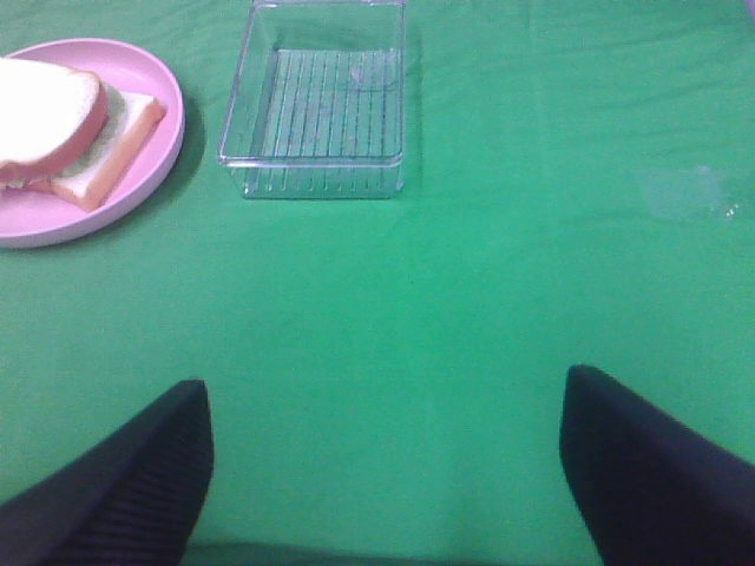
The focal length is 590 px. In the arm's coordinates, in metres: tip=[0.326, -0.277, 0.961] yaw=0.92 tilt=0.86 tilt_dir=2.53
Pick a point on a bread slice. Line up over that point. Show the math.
Bread slice: at (53, 105)
Spot straight below the gripper: (388, 518)
Error right in the picture ≈ -0.241 m
Error up in the picture ≈ 0.279 m
Picture right, in the arm's axes = (cos(yaw), sin(yaw)) = (cos(0.92), sin(0.92)) = (0.606, 0.796)
Picture up, in the arm's axes = (-sin(yaw), cos(yaw)) = (-0.796, 0.606)
Move = error right × picture right + error up × picture up = -0.241 × (0.606, 0.796) + 0.279 × (-0.796, 0.606) = (-0.368, -0.023) m
Target = tip + move = (0.326, -0.277) + (-0.368, -0.023) = (-0.042, -0.300) m
Distance to move = √((-0.368)² + (-0.023)²) = 0.369 m
Lined up to begin with (within 0.02 m)? 0.369 ≥ 0.02, so no
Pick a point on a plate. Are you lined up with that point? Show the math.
Plate: at (35, 218)
Spot straight below the gripper: (388, 518)
Error right in the picture ≈ -0.257 m
Error up in the picture ≈ 0.207 m
Picture right, in the arm's axes = (cos(yaw), sin(yaw)) = (cos(0.92), sin(0.92)) = (0.606, 0.796)
Picture up, in the arm's axes = (-sin(yaw), cos(yaw)) = (-0.796, 0.606)
Move = error right × picture right + error up × picture up = -0.257 × (0.606, 0.796) + 0.207 × (-0.796, 0.606) = (-0.321, -0.079) m
Target = tip + move = (0.326, -0.277) + (-0.321, -0.079) = (0.005, -0.356) m
Distance to move = √((-0.321)² + (-0.079)²) = 0.331 m
Lined up (within 0.02 m)? 0.331 ≥ 0.02, so no
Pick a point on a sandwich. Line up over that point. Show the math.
Sandwich: at (74, 130)
Spot straight below the gripper: (388, 518)
Error right in the picture ≈ -0.219 m
Error up in the picture ≈ 0.255 m
Picture right, in the arm's axes = (cos(yaw), sin(yaw)) = (cos(0.92), sin(0.92)) = (0.606, 0.796)
Picture up, in the arm's axes = (-sin(yaw), cos(yaw)) = (-0.796, 0.606)
Move = error right × picture right + error up × picture up = -0.219 × (0.606, 0.796) + 0.255 × (-0.796, 0.606) = (-0.336, -0.020) m
Target = tip + move = (0.326, -0.277) + (-0.336, -0.020) = (-0.010, -0.297) m
Distance to move = √((-0.336)² + (-0.020)²) = 0.337 m
Lined up to begin with (within 0.02 m)? 0.337 ≥ 0.02, so no
